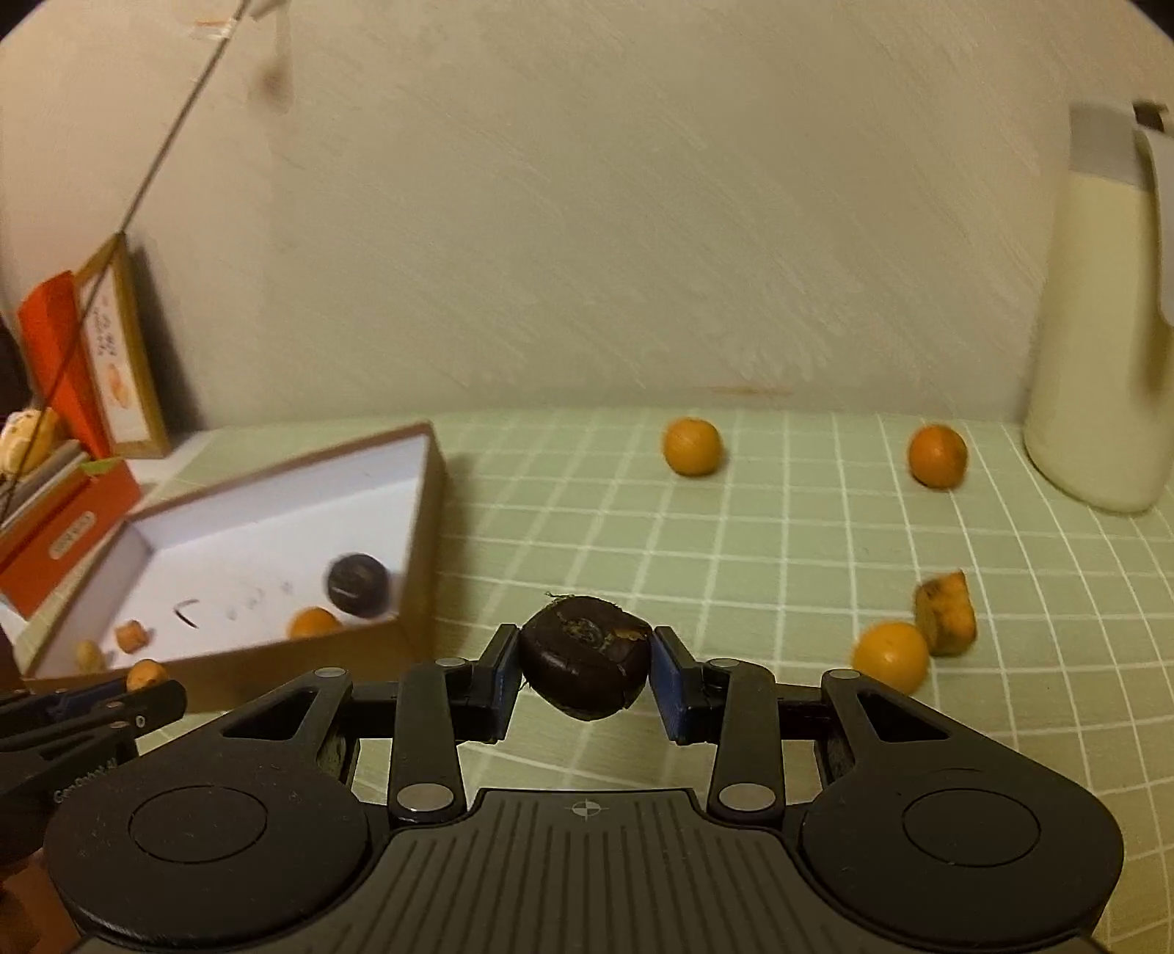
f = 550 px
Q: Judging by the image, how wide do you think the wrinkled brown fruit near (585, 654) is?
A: Approximately 3.4 cm
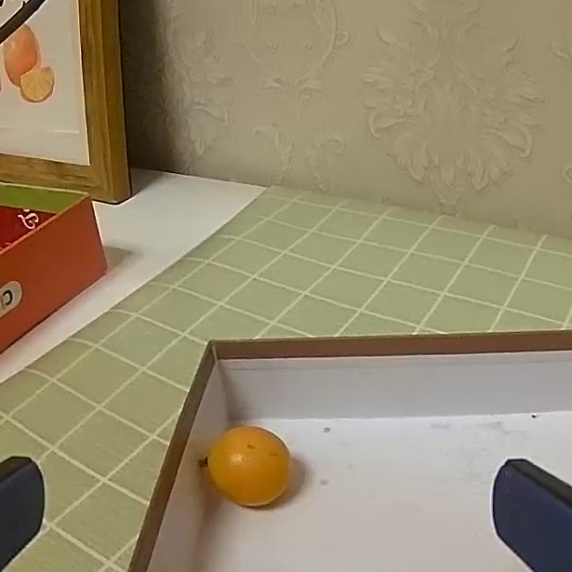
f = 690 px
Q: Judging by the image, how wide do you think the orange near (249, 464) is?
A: Approximately 3.4 cm
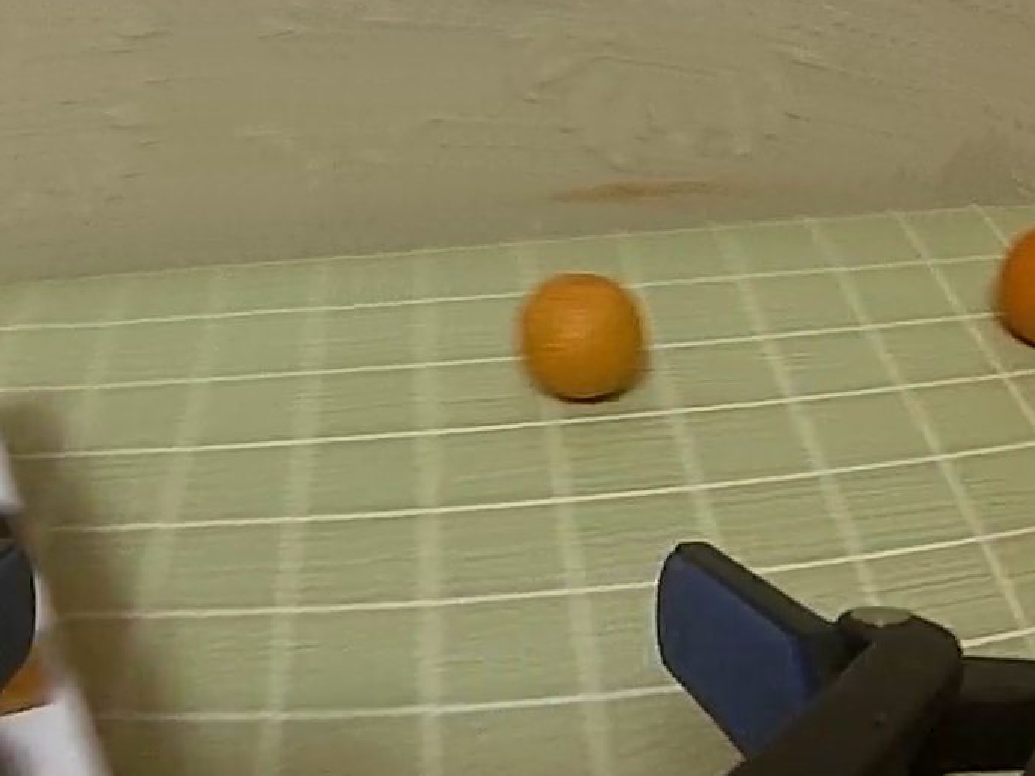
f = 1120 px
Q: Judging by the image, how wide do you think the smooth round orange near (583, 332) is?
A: Approximately 3.8 cm
